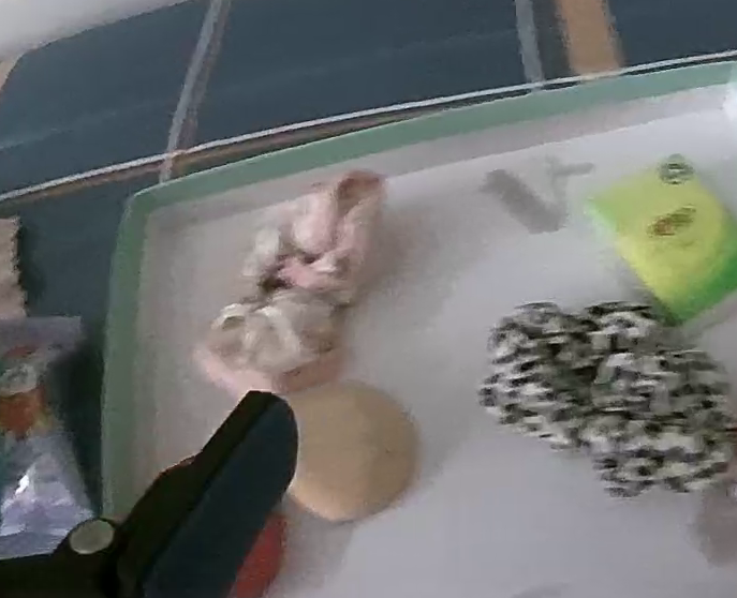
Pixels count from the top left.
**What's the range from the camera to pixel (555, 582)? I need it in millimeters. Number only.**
209

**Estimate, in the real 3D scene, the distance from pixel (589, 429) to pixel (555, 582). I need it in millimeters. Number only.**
57

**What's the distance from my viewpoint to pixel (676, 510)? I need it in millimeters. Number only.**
206

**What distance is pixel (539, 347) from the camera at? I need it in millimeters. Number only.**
219

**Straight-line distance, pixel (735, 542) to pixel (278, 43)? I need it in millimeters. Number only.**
351

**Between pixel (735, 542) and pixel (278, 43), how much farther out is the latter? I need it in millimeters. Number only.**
181

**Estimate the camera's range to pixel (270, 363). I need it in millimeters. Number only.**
245

